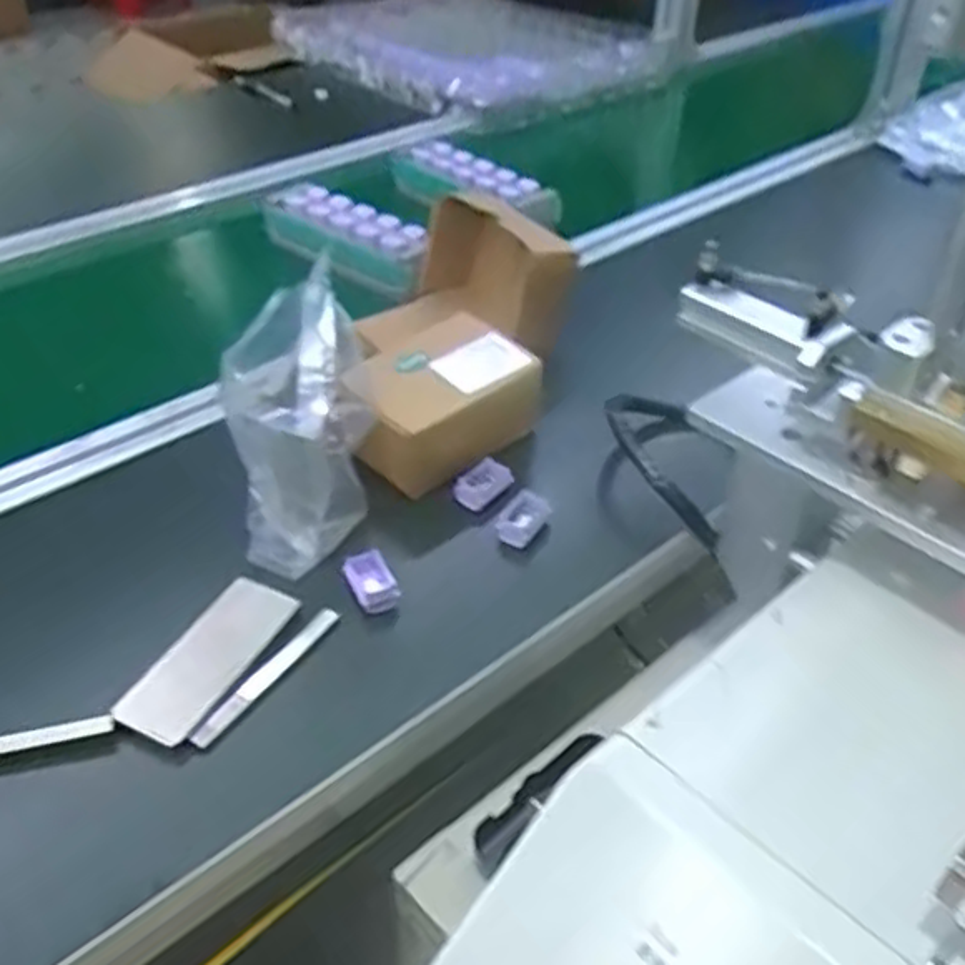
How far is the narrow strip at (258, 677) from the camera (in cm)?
51.7
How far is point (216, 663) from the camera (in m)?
0.52
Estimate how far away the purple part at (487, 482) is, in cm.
63.5
